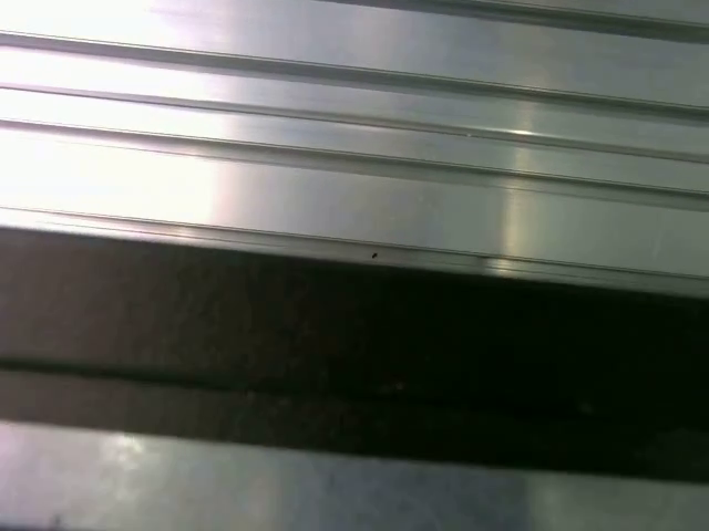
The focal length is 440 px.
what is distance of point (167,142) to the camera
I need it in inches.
About 7.8 inches.
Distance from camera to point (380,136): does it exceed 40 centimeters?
Nope.
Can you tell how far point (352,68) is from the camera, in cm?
About 19.5 centimeters.
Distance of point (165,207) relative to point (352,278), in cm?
About 9.1 centimeters.
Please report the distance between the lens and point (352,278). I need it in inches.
About 7.8 inches.
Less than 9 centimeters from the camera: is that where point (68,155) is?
Nope.
